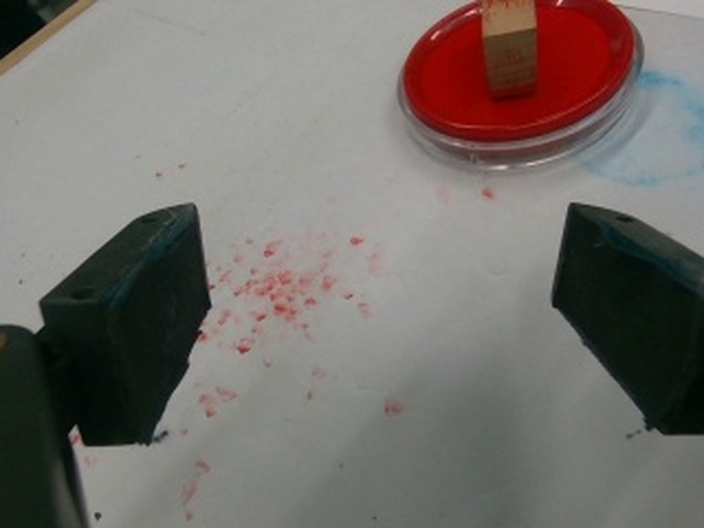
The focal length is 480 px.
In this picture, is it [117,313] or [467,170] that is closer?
[117,313]

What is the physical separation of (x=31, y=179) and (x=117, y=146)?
53 mm

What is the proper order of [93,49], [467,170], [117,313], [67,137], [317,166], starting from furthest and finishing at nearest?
1. [93,49]
2. [67,137]
3. [317,166]
4. [467,170]
5. [117,313]

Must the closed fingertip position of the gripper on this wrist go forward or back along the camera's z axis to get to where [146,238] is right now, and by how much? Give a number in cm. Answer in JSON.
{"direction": "back", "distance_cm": 2.1}

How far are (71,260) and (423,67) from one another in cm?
16.5

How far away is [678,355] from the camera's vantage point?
0.235ft

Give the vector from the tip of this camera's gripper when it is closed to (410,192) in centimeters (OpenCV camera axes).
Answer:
(1.4, -2.0, 5.6)

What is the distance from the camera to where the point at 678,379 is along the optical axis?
7.2 centimetres

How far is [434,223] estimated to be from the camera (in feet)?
0.505

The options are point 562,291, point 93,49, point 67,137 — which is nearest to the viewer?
point 562,291

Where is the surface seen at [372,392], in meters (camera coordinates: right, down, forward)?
(0.006, 0.035, 0.129)

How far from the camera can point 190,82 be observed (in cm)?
25.3

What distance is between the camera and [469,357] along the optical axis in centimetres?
12.6

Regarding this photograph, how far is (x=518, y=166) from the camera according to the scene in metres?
0.154

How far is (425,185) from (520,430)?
85mm

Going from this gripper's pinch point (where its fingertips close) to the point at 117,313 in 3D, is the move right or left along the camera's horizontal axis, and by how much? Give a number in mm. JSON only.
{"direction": "left", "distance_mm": 40}

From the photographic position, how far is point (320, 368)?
0.453ft

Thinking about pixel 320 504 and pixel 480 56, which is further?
pixel 480 56

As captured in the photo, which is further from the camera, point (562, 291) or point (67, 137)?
point (67, 137)

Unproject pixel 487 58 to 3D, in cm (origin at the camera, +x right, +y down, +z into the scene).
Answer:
(4.1, -6.3, 14.5)

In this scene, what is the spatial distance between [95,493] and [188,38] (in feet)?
0.814

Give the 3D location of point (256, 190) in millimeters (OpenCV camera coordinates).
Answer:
(-38, -29, 190)

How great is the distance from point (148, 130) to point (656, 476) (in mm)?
245

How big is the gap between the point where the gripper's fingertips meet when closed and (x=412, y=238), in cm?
4.8

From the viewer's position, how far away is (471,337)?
5.09 inches

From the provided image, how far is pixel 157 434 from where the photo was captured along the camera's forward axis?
143mm
